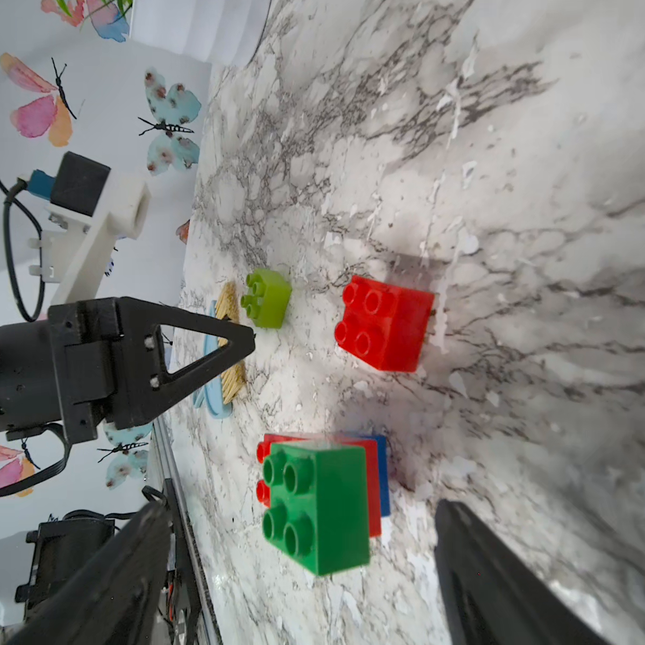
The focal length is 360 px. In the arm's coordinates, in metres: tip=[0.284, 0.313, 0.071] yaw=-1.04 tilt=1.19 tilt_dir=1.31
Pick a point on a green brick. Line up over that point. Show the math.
Green brick: pixel (316, 516)
Going straight down, the gripper lands at: (364, 516)
Offset right in the picture: about -0.007 m
Offset up in the picture: about 0.000 m
Picture right, in the arm's axes = (cos(yaw), sin(yaw)) = (cos(-1.04), sin(-1.04)) = (0.506, -0.862)
Picture up, in the arm's axes = (-sin(yaw), cos(yaw)) = (0.862, 0.506)
Move = offset right * picture right + offset up * picture up = -0.007 * (0.506, -0.862) + 0.000 * (0.862, 0.506) = (-0.004, 0.006) m
New position = tip + move = (0.284, 0.313) + (-0.004, 0.006) = (0.280, 0.319) m
Distance to move = sqrt((-0.004)^2 + 0.006^2) = 0.007 m
Lined up to begin with (within 0.02 m)? 0.007 < 0.02, so yes
